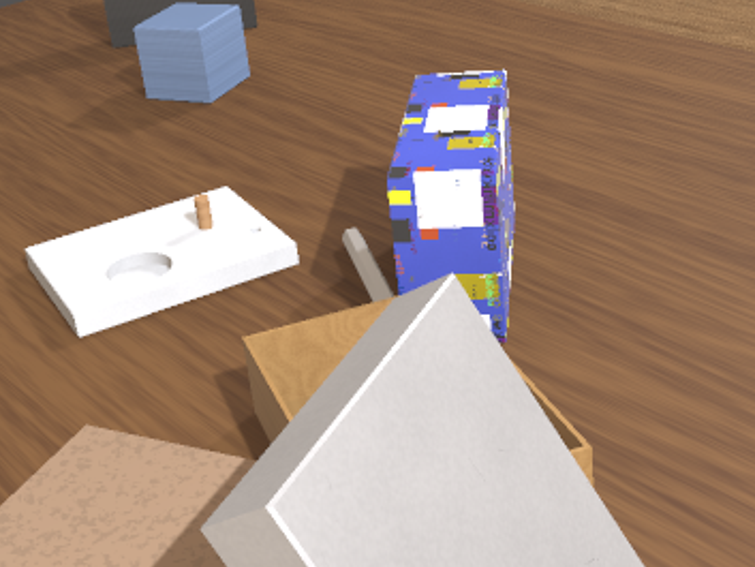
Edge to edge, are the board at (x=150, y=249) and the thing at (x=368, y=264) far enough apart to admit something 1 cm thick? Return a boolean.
True
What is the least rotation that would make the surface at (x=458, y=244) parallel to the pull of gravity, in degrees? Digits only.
0
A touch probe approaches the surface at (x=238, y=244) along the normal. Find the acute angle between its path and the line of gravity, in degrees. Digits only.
0
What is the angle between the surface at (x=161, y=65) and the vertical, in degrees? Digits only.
0
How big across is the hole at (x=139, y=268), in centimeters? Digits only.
3
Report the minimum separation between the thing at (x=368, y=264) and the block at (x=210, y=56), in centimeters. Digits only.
20
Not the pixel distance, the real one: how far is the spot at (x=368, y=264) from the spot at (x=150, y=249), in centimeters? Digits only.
10
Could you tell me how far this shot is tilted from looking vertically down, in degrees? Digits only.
62
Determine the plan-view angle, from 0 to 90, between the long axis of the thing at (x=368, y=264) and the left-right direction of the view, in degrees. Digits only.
76
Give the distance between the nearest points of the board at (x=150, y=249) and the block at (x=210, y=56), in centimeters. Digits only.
14
